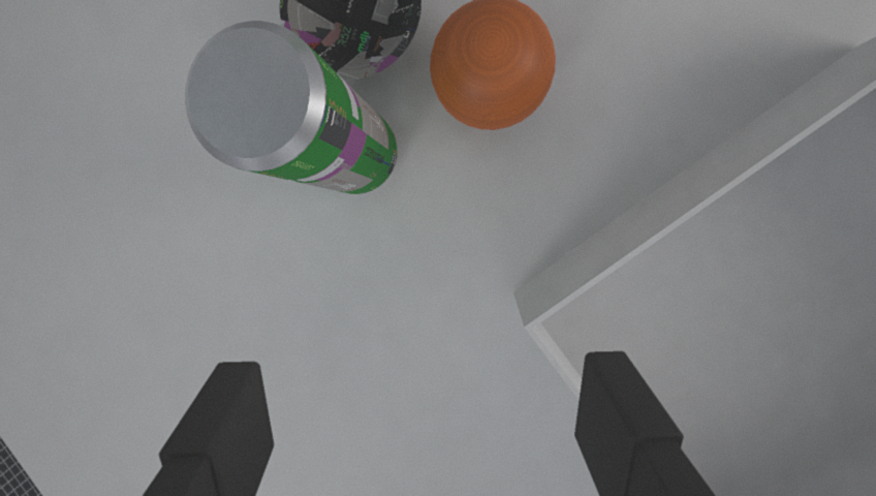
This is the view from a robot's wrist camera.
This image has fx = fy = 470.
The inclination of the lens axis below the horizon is 83 deg.
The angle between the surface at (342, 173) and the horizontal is 90 deg.
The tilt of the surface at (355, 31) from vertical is 90 deg.
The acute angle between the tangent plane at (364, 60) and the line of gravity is 39 deg.
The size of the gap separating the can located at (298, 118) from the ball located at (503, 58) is 1.3 in.
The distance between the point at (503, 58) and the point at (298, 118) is 4.2 in.
